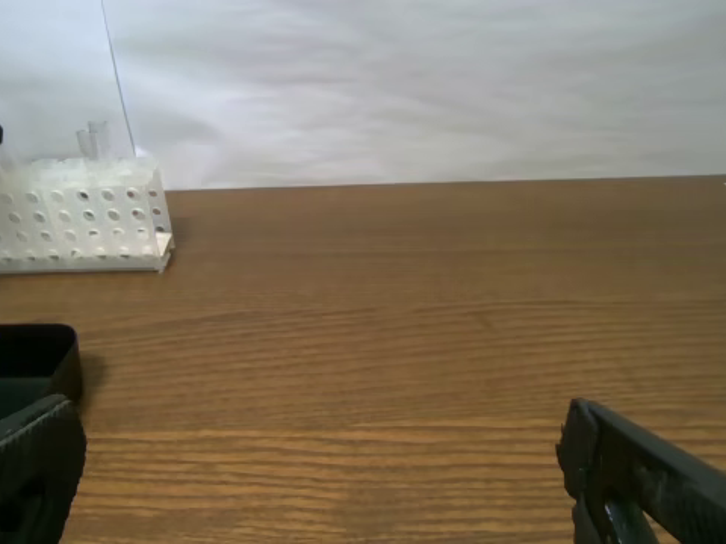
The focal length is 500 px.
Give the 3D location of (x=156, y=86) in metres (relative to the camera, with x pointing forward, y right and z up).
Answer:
(0.544, -0.235, 0.211)

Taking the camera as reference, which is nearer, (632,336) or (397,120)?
(632,336)

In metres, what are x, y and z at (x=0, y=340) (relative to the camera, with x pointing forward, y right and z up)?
(0.308, -0.242, -0.046)

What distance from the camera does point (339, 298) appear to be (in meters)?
0.42

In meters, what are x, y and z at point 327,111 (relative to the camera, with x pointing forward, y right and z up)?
(0.577, -0.042, 0.188)

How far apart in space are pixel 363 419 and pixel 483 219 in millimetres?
308

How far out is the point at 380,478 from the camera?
276 mm

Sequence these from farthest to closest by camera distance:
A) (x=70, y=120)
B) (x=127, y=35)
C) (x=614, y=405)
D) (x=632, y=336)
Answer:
(x=70, y=120), (x=127, y=35), (x=632, y=336), (x=614, y=405)

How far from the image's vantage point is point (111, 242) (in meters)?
0.43

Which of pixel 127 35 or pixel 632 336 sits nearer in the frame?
pixel 632 336

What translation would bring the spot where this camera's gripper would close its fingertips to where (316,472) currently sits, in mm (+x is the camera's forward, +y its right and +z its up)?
(180, -19, -84)

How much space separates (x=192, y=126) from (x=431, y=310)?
36.4 centimetres

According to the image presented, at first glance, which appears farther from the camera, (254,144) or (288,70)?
(254,144)

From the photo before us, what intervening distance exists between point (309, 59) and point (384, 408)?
402 mm

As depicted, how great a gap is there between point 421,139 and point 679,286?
12.19 inches

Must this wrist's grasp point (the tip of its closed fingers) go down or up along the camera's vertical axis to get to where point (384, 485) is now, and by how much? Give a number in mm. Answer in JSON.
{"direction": "down", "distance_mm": 88}

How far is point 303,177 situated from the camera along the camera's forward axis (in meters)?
0.61

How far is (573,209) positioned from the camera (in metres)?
0.58

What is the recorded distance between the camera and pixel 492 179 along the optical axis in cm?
64.1

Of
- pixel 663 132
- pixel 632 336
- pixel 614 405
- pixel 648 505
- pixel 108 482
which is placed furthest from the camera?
pixel 663 132

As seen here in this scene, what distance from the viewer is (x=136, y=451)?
0.28m

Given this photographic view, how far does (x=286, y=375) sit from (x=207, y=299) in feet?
0.39

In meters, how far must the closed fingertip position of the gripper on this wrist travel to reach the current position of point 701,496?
0.06

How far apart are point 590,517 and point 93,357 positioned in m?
0.35

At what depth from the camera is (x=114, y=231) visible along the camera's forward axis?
1.408 feet

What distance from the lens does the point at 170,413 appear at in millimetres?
308

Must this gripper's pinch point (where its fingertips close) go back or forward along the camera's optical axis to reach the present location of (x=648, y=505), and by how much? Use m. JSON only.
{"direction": "back", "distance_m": 0.027}
